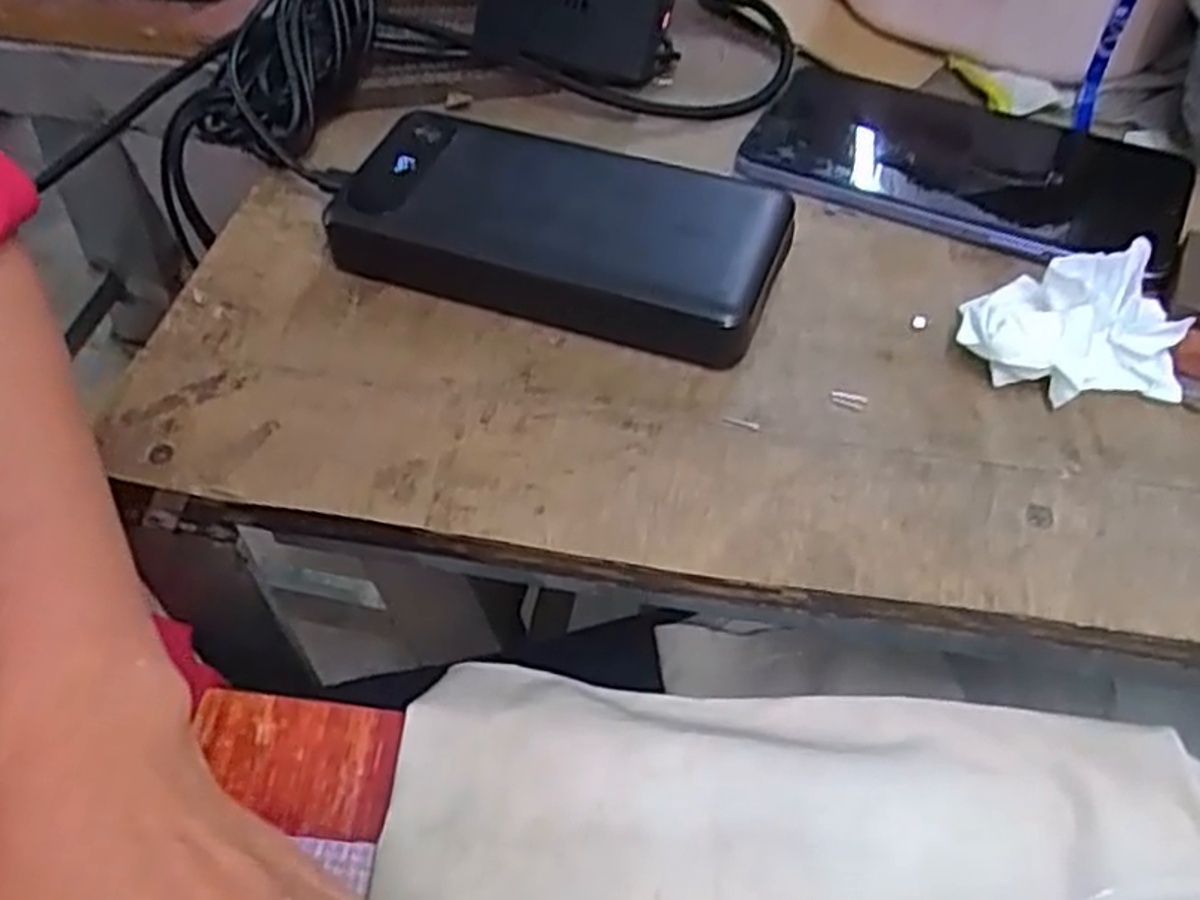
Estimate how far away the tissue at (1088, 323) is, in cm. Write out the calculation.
Edge pixels: (958, 326), (1191, 325)
Real span: about 7.5 cm
Span in the image = sqrt((1191 - 958)^2 + (326 - 325)^2) = 233 px
Focal length: about 1000 px
Depth = focal length * real span / span in the image = 1000 * 7.5 / 233 = 32.2 cm
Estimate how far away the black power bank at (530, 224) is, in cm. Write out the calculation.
Edge pixels: (352, 176), (771, 286)
Real span: about 15.5 cm
Span in the image = sqrt((771 - 352)^2 + (286 - 176)^2) = 433 px
Depth = focal length * real span / span in the image = 1000 * 15.5 / 433 = 35.8 cm
